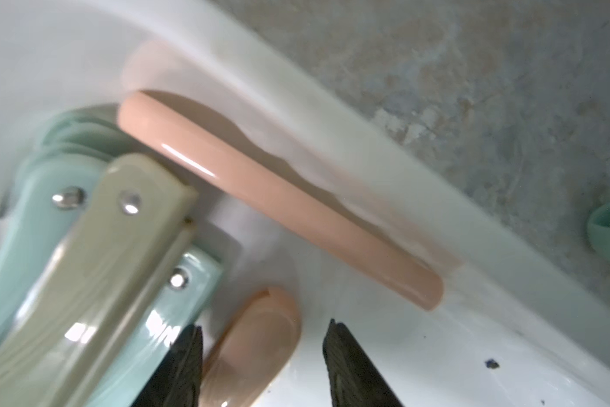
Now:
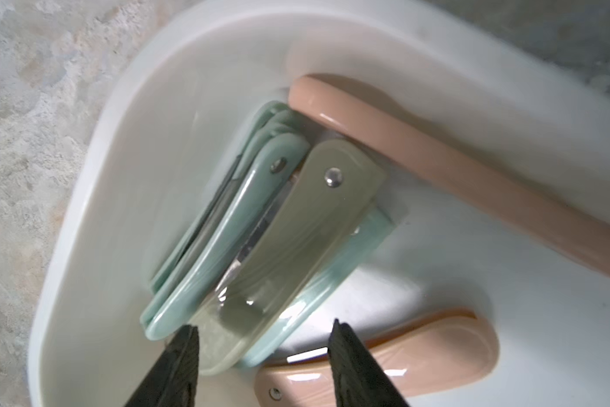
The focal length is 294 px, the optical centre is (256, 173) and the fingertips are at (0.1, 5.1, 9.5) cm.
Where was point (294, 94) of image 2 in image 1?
[125, 112]
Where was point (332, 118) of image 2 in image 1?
[171, 147]
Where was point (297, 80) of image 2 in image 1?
[128, 95]
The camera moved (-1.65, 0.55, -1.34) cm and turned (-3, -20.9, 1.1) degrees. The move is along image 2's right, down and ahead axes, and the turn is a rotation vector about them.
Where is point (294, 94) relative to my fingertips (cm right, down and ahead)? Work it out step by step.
Match in image 1: (125, 112)
Lens distortion: small
With the camera's turn undone = (125, 112) rotated by (3, 20.9, -1.1) degrees = (238, 103)
Shift in x = 238 - 294 = -56 px
Pixels from centre = 238 - 256 = -18 px
Depth = (focal length * move right - pixels from centre * move ahead) / shift = (294 * (-1.65) - (-18) * (-1.34)) / (-56) = (-485.1 - 24.12) / (-56) = -509.22 / (-56) = 9.1 cm
Right of the camera = (x - centre x) * depth / focal length = (294 - 256) * 9.1 / 294 = 1.2 cm
Down from the camera = (y - centre y) * depth / focal length = (94 - 173) * 9.1 / 294 = -2.4 cm
From the fingertips = (right, down, depth) - fingertips = (1.2, -2.4, 9.1) - (0.1, 5.1, 9.5) = (1.1, -7.5, -0.4) cm
Between the fingers? no
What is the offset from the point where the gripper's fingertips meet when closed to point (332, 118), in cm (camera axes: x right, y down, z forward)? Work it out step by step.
Match in image 1: (171, 147)
Lens distortion: small
With the camera's turn undone = (171, 147) rotated by (3, 20.9, -1.1) degrees = (280, 133)
Shift in x = 280 - 332 = -52 px
Pixels from centre = 280 - 256 = 24 px
Depth = (focal length * move right - pixels from centre * move ahead) / shift = (294 * (-1.65) - 24 * (-1.34)) / (-52) = (-485.1 - (-32.16)) / (-52) = -452.94 / (-52) = 8.7 cm
Right of the camera = (x - centre x) * depth / focal length = (332 - 256) * 8.7 / 294 = 2.2 cm
Down from the camera = (y - centre y) * depth / focal length = (118 - 173) * 8.7 / 294 = -1.6 cm
From the fingertips = (right, down, depth) - fingertips = (2.2, -1.6, 8.7) - (0.1, 5.1, 9.5) = (2.1, -6.7, -0.8) cm
Between the fingers? no
